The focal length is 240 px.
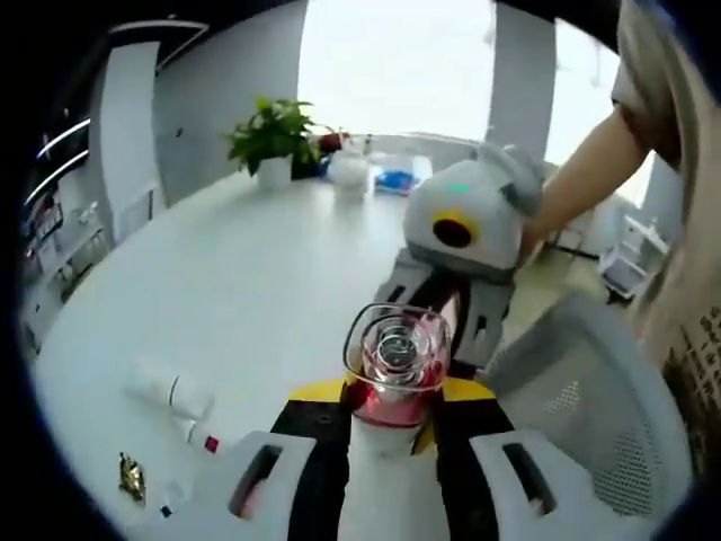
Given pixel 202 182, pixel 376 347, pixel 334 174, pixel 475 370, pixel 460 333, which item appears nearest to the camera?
pixel 376 347

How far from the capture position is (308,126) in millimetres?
727

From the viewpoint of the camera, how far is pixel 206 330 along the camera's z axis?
274 mm

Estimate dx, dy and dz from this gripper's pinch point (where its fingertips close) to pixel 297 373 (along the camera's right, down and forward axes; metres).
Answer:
(-0.096, 0.060, 0.122)

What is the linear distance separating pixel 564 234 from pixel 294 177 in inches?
100.10

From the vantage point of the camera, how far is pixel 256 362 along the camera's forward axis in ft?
0.82

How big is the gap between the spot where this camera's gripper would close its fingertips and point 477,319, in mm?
73

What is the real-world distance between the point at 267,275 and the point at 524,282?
182.7 cm

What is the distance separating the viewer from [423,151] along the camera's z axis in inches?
72.30

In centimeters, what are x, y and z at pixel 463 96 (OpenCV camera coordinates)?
(68.5, -155.3, 152.9)

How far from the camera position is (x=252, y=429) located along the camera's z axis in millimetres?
181

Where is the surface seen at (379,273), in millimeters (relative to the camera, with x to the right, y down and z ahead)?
(-8, -7, 404)

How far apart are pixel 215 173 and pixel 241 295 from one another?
2751mm

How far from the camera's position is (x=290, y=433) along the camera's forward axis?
2.52 inches

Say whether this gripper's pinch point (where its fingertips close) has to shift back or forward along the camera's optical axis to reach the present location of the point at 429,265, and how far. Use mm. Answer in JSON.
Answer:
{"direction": "forward", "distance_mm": 51}

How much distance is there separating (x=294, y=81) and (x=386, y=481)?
101.66 inches

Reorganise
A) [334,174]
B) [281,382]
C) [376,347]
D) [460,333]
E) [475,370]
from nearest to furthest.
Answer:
[376,347] < [475,370] < [460,333] < [281,382] < [334,174]

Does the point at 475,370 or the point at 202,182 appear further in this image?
the point at 202,182

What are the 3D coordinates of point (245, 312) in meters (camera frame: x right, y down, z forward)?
(-0.208, 0.053, 0.311)

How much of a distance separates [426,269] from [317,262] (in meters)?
0.29

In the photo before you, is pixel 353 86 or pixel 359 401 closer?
pixel 359 401

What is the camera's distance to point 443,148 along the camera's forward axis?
5.876ft

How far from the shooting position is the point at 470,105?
156.7 centimetres

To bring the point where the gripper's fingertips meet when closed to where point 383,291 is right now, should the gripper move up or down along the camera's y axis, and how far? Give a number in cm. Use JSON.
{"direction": "up", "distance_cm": 4.0}

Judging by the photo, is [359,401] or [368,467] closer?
[359,401]

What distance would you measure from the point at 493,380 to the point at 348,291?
242 mm

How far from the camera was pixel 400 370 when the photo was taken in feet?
0.28
